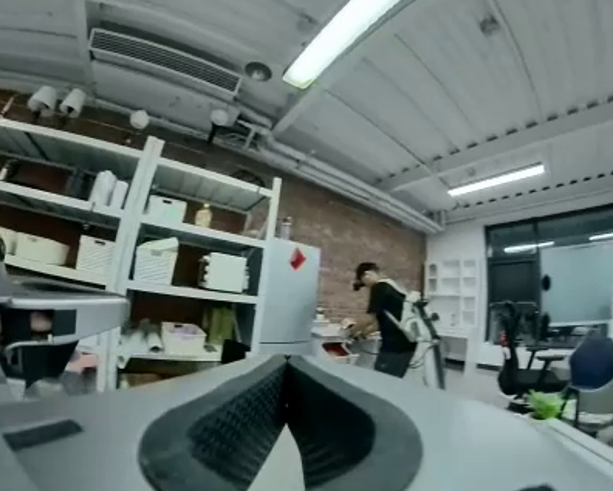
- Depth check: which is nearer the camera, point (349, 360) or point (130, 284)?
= point (130, 284)
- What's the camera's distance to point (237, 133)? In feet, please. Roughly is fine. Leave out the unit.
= 7
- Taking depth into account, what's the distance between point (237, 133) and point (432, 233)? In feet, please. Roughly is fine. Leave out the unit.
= 13
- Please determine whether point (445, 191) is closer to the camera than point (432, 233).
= Yes.
